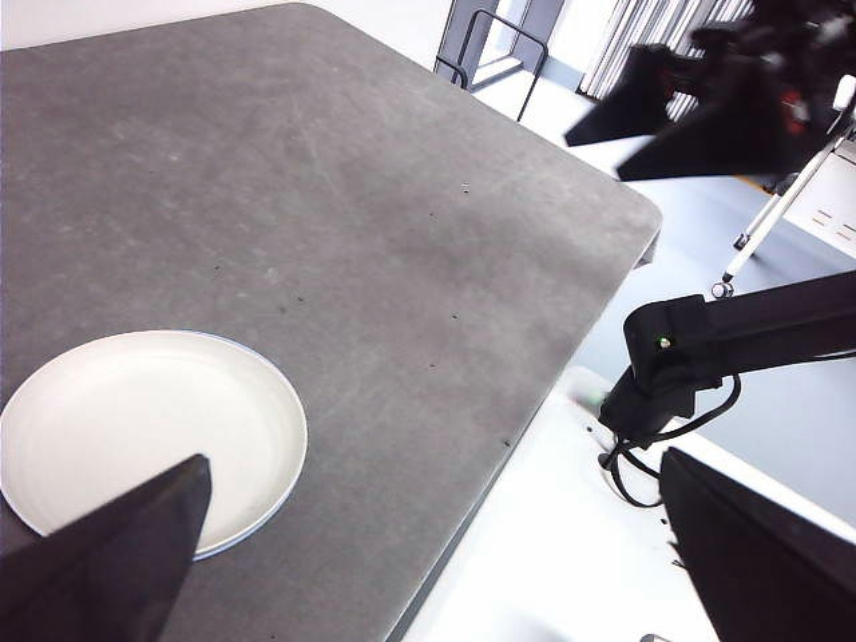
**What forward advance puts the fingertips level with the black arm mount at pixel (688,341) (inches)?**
Approx. 14.6 in

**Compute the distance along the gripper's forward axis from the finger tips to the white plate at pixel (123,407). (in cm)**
Approx. 31.4 cm

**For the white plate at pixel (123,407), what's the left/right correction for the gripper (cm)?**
Left 24.5 cm

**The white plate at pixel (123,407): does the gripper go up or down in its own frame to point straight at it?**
Down

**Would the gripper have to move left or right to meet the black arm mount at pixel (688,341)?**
Right

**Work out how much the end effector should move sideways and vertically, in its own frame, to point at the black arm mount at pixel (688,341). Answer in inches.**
Right 8.3 in, down 4.9 in

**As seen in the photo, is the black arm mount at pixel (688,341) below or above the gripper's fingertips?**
Above

